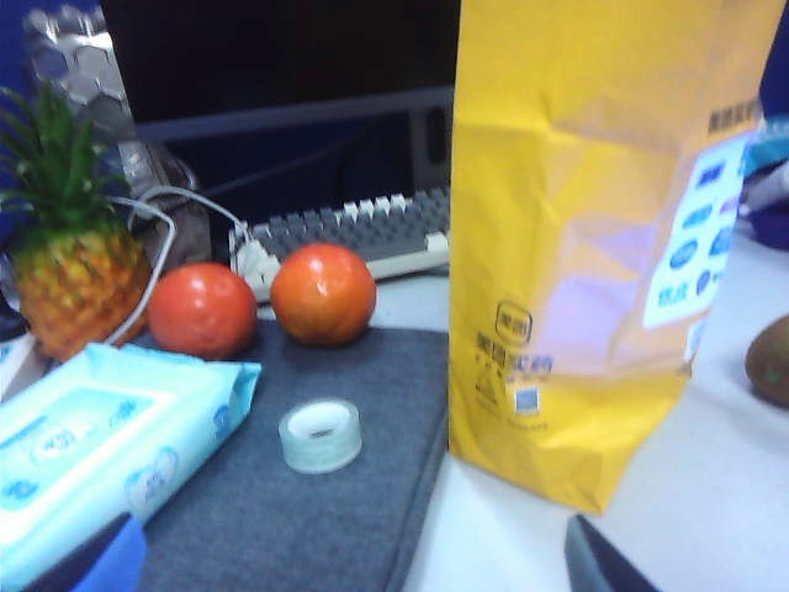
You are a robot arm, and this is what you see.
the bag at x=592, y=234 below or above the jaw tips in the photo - Above
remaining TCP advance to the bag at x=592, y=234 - 15 cm
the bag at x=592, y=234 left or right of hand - Right
